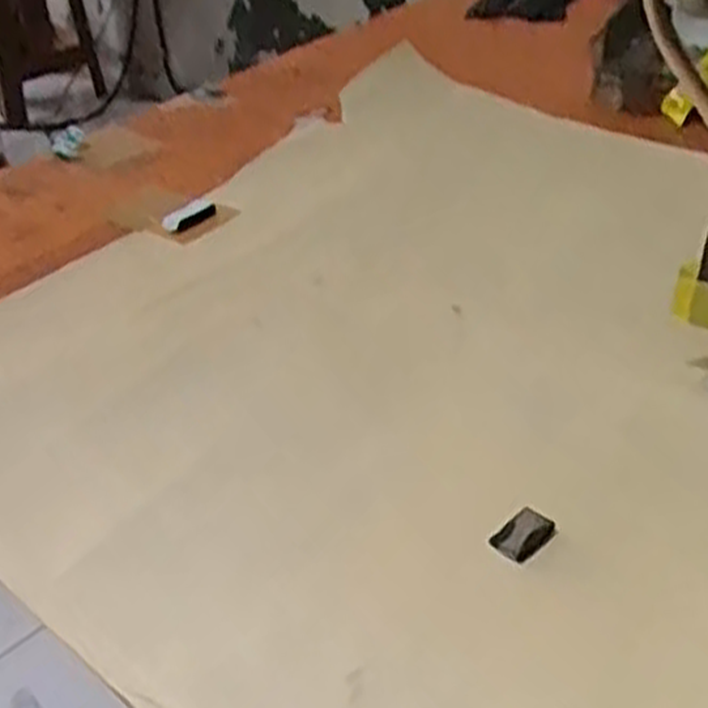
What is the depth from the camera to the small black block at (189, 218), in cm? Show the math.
Edge pixels: (164, 229), (213, 202)
True size across the view ≈ 3.4 cm
Size in pixels = √((213 - 164)² + (229 - 202)²) = 56 px
Focal length ≈ 990 px
Distance = focal length · true size / size in pixels = 990 · 3.4 / 56 = 60.1 cm
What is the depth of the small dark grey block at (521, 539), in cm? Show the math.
Edge pixels: (500, 554), (544, 515)
True size across the view ≈ 2.1 cm
Size in pixels = √((544 - 500)² + (554 - 515)²) = 59 px
Distance = focal length · true size / size in pixels = 990 · 2.1 / 59 = 35.2 cm
